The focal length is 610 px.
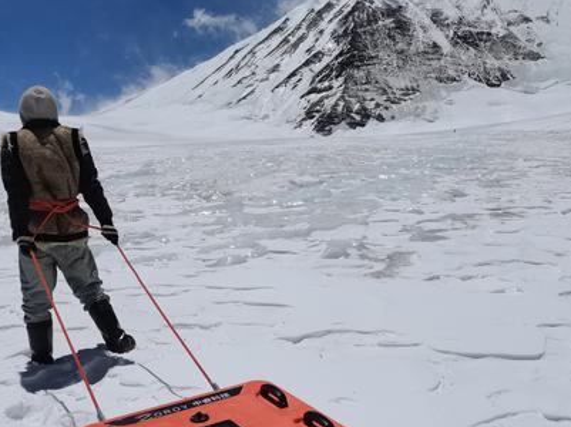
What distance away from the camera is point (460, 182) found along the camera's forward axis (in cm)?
1268

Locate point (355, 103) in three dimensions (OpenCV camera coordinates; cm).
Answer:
(776, -1226, 6704)

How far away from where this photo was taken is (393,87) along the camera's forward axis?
228ft

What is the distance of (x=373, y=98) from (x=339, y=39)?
13.6 meters

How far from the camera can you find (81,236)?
4509mm

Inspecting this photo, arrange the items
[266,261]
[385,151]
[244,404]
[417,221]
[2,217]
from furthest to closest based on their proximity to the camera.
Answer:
[385,151] > [2,217] > [417,221] > [266,261] > [244,404]

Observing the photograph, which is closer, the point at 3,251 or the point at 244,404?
the point at 244,404

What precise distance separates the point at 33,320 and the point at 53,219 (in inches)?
29.0

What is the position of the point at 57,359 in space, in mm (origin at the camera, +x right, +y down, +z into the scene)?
(-1666, 1063, 4574)

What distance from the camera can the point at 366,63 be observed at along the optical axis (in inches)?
2856

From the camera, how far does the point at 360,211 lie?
9.88 m

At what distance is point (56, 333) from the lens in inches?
203

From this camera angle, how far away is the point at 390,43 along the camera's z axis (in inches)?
2958

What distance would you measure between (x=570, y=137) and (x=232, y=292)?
22.2m

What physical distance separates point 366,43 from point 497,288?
237ft

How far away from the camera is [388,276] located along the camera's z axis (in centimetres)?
630

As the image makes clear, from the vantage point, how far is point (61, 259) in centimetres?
445

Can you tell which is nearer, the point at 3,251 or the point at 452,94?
the point at 3,251

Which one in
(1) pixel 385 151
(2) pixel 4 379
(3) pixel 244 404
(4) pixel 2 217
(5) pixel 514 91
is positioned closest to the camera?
(3) pixel 244 404

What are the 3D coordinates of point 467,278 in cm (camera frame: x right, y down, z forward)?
(183, 65, 615)

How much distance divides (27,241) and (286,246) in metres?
4.00

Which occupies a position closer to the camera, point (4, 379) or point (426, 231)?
point (4, 379)

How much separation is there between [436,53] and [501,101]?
12.8 m
